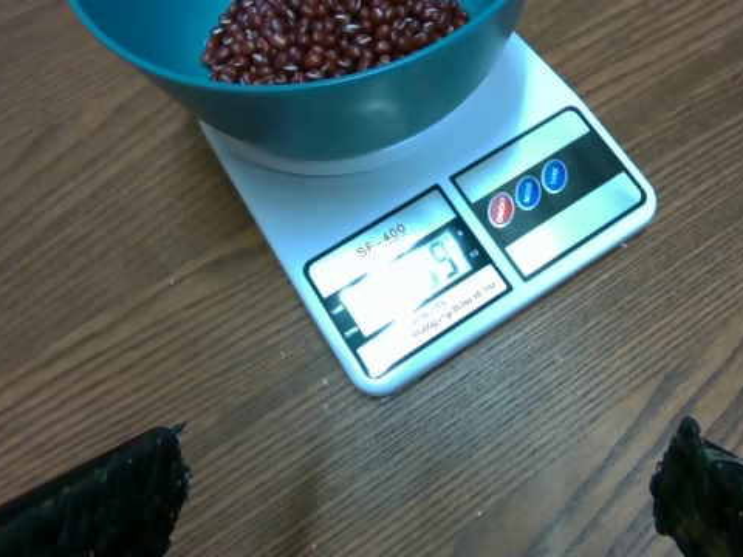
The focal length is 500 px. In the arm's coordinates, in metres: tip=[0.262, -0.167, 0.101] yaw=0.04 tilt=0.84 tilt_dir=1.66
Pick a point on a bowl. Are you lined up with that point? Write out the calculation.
Bowl: pixel (344, 116)
Where the gripper would land, going straight down: (441, 471)
Error right in the image: about -0.027 m
Error up in the image: about 0.096 m
Image right, in the arm's axes = (cos(yaw), sin(yaw)) = (cos(0.04), sin(0.04)) = (0.999, 0.040)
Image up, in the arm's axes = (-sin(yaw), cos(yaw)) = (-0.040, 0.999)
Move = error right * image right + error up * image up = -0.027 * (0.999, 0.040) + 0.096 * (-0.040, 0.999) = (-0.031, 0.095) m
Target = tip + move = (0.262, -0.167) + (-0.031, 0.095) = (0.231, -0.072) m
Length of the move = sqrt((-0.031)^2 + 0.095^2) = 0.100 m
Lined up (within 0.02 m)? 0.100 >= 0.02, so no
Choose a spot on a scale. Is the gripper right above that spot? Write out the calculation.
Scale: pixel (431, 231)
Where the gripper would land, going straight down: (441, 471)
Error right in the image: about -0.004 m
Error up in the image: about 0.093 m
Image right, in the arm's axes = (cos(yaw), sin(yaw)) = (cos(0.04), sin(0.04)) = (0.999, 0.040)
Image up, in the arm's axes = (-sin(yaw), cos(yaw)) = (-0.040, 0.999)
Move = error right * image right + error up * image up = -0.004 * (0.999, 0.040) + 0.093 * (-0.040, 0.999) = (-0.008, 0.093) m
Target = tip + move = (0.262, -0.167) + (-0.008, 0.093) = (0.254, -0.074) m
Length of the move = sqrt((-0.008)^2 + 0.093^2) = 0.093 m
Lined up (within 0.02 m)? 0.093 >= 0.02, so no
